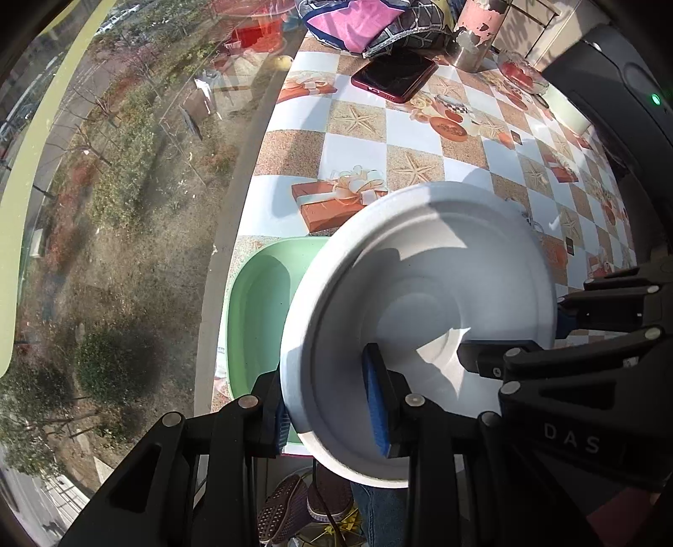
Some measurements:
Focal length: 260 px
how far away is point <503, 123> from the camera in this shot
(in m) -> ~0.240 meters
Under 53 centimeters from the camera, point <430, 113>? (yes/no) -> Yes
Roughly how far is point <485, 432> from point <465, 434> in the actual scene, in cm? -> ~0.7 centimeters
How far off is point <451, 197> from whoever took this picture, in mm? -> ~84 millimeters
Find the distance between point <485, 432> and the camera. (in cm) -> ~6.1 centimeters
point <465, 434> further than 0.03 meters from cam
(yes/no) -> Yes
